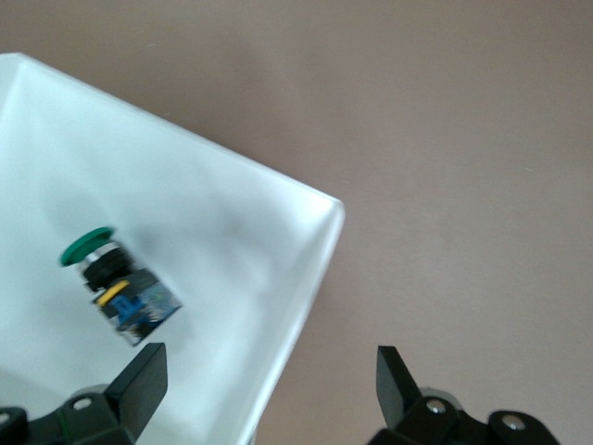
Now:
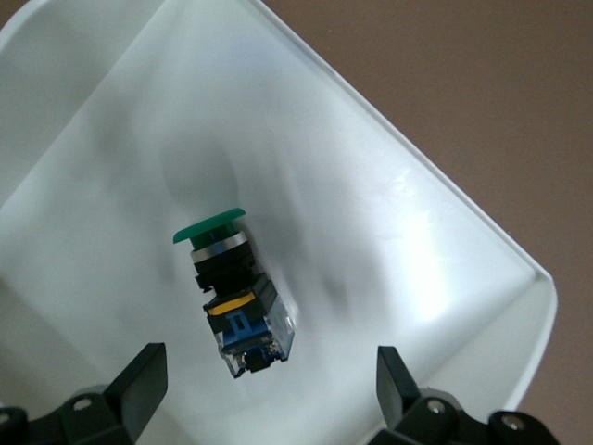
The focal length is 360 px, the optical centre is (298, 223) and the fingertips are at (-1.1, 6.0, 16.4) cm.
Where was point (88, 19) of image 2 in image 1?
out of view
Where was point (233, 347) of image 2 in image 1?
[124, 324]
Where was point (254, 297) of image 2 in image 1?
[128, 283]
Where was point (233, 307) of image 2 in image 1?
[113, 294]
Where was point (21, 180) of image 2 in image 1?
out of view
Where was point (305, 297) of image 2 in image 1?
[182, 276]
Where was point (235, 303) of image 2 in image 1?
[113, 291]
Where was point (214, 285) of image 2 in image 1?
[103, 286]
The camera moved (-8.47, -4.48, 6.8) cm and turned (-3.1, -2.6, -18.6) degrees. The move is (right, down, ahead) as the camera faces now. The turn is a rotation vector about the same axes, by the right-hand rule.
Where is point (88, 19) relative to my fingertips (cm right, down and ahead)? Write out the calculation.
Match in image 1: out of view, so can't triangulate
Estimated depth ≈ 16.1 cm
Right of the camera ≈ -9.5 cm
Down from the camera ≈ -9.3 cm
From the fingertips = (right, down, depth) - fingertips = (-9.5, -9.3, 16.1) - (-1.1, 6.0, 16.4) = (-8.4, -15.3, -0.3) cm
Between the fingers? no
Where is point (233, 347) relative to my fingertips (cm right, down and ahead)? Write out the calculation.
Match in image 1: (124, 324)
Lens distortion: small
Without the rotation = (124, 324) rotated by (3.1, 2.6, 18.6) degrees = (126, 246)
Shift in x = 126 - 233 = -107 px
Pixels from centre = 126 - 298 = -172 px
Depth = (focal length × move right - pixels from centre × move ahead) / shift = (360 × (-8.47) - (-172) × 6.8) / (-107) = (-3049.2 - (-1169.6)) / (-107) = -1879.6 / (-107) = 17.6 cm
Right of the camera = (x - centre x) × depth / focal length = (233 - 298) × 17.6 / 360 = -3.2 cm
Down from the camera = (y - centre y) × depth / focal length = (347 - 223) × 17.6 / 360 = 6.1 cm
From the fingertips = (right, down, depth) - fingertips = (-3.2, 6.1, 17.6) - (-1.1, 6.0, 16.4) = (-2.1, 0.1, 1.2) cm
Between the fingers? maybe
